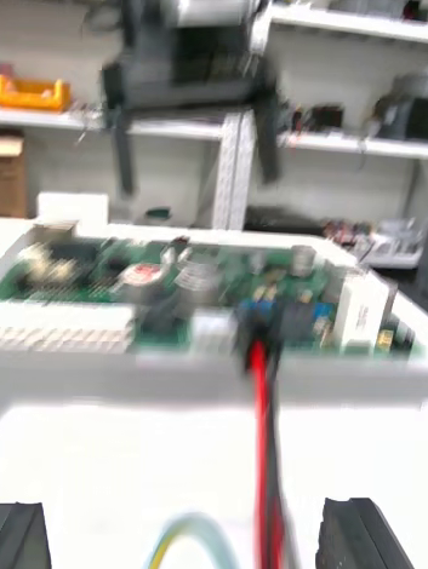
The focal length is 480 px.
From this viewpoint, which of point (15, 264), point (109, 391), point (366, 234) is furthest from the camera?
point (366, 234)

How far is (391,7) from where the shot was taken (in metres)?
2.53

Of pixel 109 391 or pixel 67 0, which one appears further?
pixel 67 0

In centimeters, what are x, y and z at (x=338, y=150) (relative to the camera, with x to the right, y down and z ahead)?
(76.3, -82.2, 297.8)

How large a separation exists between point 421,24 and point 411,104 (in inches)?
15.44

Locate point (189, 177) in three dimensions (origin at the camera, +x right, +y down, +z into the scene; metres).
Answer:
(-0.149, -0.643, 2.881)

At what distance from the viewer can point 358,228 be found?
3.05 metres

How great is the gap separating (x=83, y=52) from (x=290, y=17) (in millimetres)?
1100

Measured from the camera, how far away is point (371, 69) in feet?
9.57

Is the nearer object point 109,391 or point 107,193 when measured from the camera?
point 109,391

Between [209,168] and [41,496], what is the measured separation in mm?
2699

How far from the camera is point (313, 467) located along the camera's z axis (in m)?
0.34

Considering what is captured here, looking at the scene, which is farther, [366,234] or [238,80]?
[366,234]

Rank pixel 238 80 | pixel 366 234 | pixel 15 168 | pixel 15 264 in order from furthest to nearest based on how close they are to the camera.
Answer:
pixel 366 234 → pixel 15 168 → pixel 238 80 → pixel 15 264

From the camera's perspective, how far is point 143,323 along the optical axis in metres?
0.19

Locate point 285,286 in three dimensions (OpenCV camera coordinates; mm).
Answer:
(38, 1, 259)

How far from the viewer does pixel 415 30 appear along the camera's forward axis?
8.275 feet

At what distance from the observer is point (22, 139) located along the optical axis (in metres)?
2.39

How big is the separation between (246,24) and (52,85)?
2.49m

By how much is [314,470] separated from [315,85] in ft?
9.61

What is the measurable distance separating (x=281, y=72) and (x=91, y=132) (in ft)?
3.77

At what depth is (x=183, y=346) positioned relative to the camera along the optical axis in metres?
0.18

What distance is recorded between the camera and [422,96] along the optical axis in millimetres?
2698
